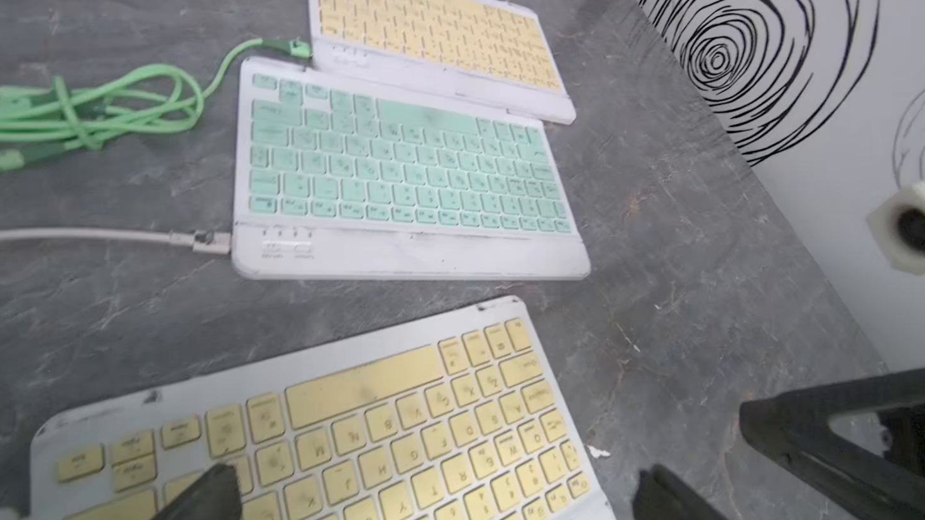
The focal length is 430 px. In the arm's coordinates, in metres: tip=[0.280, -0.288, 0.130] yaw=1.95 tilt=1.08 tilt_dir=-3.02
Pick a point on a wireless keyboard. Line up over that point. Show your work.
Wireless keyboard: pixel (400, 444)
Spot straight below the gripper: (325, 498)
Gap right in the image ≈ 0.034 m
Gap up in the image ≈ 0.022 m
Image right, in the arm's axes = (cos(yaw), sin(yaw)) = (cos(1.95), sin(1.95)) = (-0.370, 0.929)
Image up, in the arm's axes = (-sin(yaw), cos(yaw)) = (-0.929, -0.370)
Move = gap right × image right + gap up × image up = 0.034 × (-0.370, 0.929) + 0.022 × (-0.929, -0.370) = (-0.033, 0.023) m
New position = tip + move = (0.280, -0.288) + (-0.033, 0.023) = (0.247, -0.265) m
Length of the move = √((-0.033)² + 0.023²) = 0.040 m
Lined up before moving (within 0.02 m)? 0.040 ≥ 0.02, so no
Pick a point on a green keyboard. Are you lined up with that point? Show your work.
Green keyboard: pixel (353, 156)
Spot straight below the gripper: (325, 498)
Gap right in the image ≈ -0.007 m, ignoring height (the point only appears right of the landing spot because of the viewpoint)
Gap up in the image ≈ 0.183 m
Image right, in the arm's axes = (cos(yaw), sin(yaw)) = (cos(1.95), sin(1.95)) = (-0.370, 0.929)
Image up, in the arm's axes = (-sin(yaw), cos(yaw)) = (-0.929, -0.370)
Move = gap right × image right + gap up × image up = -0.007 × (-0.370, 0.929) + 0.183 × (-0.929, -0.370) = (-0.167, -0.074) m
New position = tip + move = (0.280, -0.288) + (-0.167, -0.074) = (0.113, -0.362) m
Length of the move = √((-0.167)² + (-0.074)²) = 0.183 m
Lined up (within 0.02 m)? 0.183 ≥ 0.02, so no
